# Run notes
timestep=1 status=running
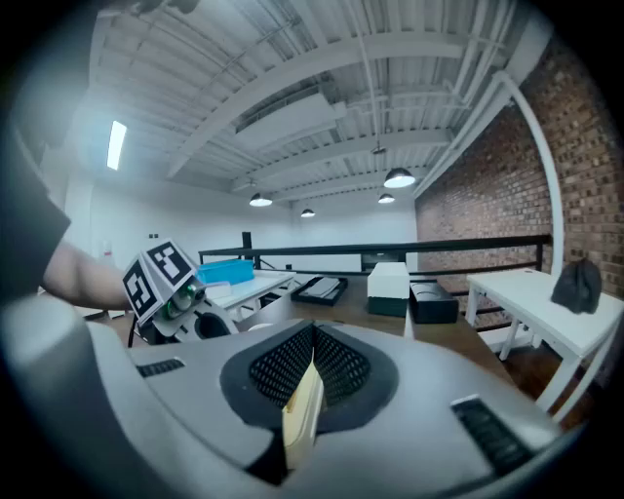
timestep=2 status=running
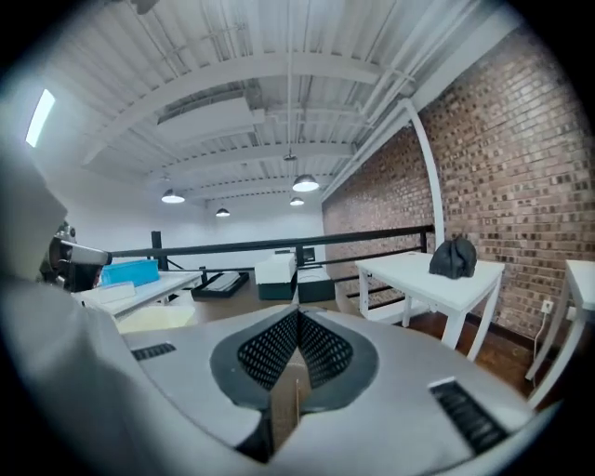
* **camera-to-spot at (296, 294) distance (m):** 0.59
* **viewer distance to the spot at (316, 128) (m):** 2.38
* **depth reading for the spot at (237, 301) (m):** 0.55
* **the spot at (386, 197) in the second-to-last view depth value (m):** 4.18
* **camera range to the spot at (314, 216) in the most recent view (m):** 5.29
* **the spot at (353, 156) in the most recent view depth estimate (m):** 2.83
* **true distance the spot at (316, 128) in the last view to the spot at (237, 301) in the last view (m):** 3.12
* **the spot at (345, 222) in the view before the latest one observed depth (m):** 5.12
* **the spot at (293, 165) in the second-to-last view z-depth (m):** 3.08
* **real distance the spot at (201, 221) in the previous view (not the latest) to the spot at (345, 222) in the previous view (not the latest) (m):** 4.42
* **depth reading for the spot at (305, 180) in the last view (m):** 2.59
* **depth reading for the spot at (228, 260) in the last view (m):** 4.31
